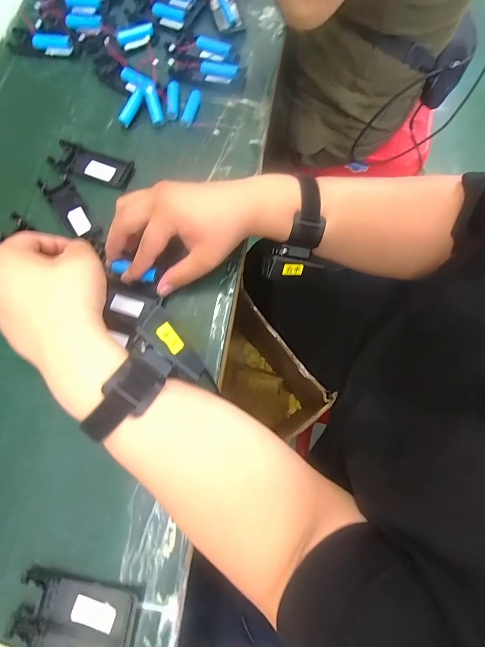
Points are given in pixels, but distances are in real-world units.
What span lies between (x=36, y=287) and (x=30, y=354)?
0.052m

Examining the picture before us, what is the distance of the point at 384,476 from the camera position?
0.833 ft

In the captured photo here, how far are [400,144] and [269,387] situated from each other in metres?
0.704

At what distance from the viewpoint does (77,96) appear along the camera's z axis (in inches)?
18.05

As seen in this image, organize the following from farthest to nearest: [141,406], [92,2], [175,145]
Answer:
[92,2] → [175,145] → [141,406]

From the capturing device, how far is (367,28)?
518mm

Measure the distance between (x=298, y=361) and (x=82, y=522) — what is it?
349mm

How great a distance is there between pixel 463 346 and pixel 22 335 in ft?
1.113

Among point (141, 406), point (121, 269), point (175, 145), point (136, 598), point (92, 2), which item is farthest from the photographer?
point (92, 2)

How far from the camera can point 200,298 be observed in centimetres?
37.4

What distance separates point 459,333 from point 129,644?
370mm

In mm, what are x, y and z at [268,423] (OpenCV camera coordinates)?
(74, 285, 948)

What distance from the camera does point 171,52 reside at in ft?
1.470

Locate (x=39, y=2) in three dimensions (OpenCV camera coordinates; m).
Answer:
(-0.290, -0.457, 0.475)

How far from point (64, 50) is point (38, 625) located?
0.669 metres

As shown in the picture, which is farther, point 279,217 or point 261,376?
point 261,376

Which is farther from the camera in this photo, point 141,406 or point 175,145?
point 175,145

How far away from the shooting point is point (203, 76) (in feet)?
1.482

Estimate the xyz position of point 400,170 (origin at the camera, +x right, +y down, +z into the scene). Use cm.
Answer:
(36.6, -35.4, 77.0)

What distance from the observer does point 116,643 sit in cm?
27.7

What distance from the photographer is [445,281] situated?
0.310m

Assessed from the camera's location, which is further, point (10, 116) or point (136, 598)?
point (10, 116)

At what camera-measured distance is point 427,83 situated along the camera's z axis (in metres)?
0.593
